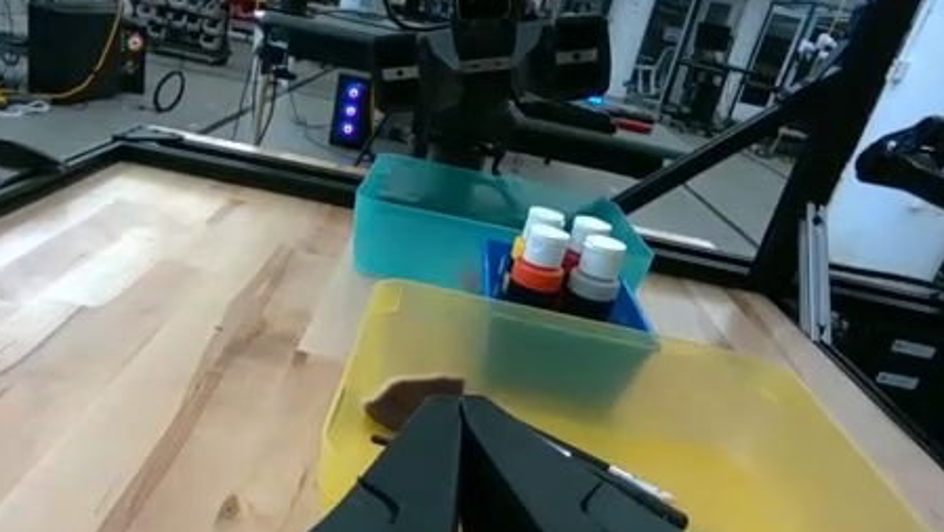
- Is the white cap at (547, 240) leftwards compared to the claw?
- No.
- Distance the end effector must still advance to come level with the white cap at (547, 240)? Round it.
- 33cm ahead.
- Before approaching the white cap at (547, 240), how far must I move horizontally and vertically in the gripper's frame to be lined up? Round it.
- The gripper should go 9cm to the right and 6cm down.
